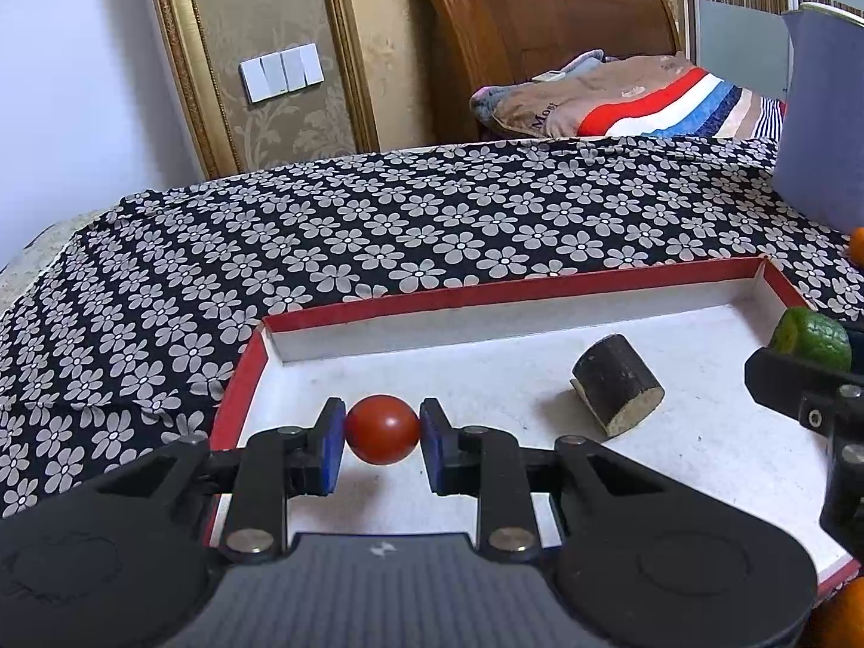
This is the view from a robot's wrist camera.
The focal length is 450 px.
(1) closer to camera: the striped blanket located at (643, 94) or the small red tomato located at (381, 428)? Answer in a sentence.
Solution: Of the striped blanket and the small red tomato located at (381, 428), the shallower in depth is the small red tomato.
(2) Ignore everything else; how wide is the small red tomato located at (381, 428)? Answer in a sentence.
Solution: The span of the small red tomato located at (381, 428) from edge to edge is 0.9 inches.
